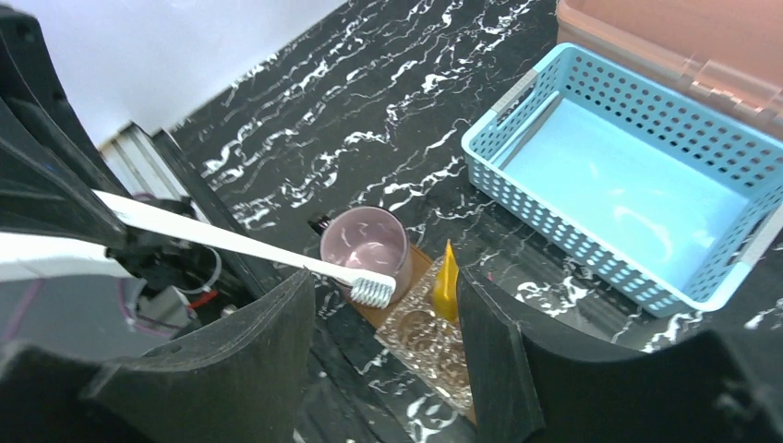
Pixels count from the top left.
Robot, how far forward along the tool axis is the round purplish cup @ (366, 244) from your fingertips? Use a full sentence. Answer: In the pointing direction, the distance still to close between the jaws and the round purplish cup @ (366, 244) is 20.4 centimeters.
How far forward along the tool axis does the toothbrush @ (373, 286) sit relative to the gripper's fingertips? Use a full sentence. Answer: The approach-axis offset between the TCP and the toothbrush @ (373, 286) is 3.0 centimeters.
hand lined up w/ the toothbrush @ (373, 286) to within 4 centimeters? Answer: Nope.
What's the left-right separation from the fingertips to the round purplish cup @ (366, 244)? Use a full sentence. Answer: With respect to the gripper tips, the lateral displacement of the round purplish cup @ (366, 244) is 2.6 centimeters left.
